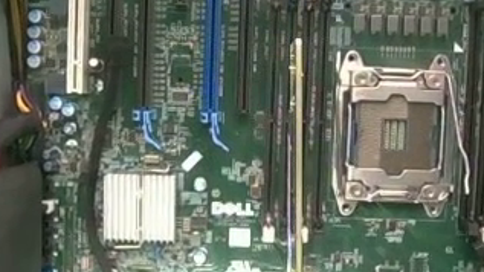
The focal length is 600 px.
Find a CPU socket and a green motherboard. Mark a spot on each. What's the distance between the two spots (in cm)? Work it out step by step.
CPU socket: at (394, 130), depth ≈ 37.7 cm
Green motherboard: at (242, 3), depth ≈ 37.0 cm
Gap across the image ≈ 12.3 cm
Depth gap = 37.7 - 37.0 = 0.7 cm
Total distance = √(gap across the image² + depth gap²) = √(12.3² + 0.7²) = 12.3 cm
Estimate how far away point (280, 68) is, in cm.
37.4
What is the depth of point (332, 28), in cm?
37.5
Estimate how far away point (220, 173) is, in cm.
37.9
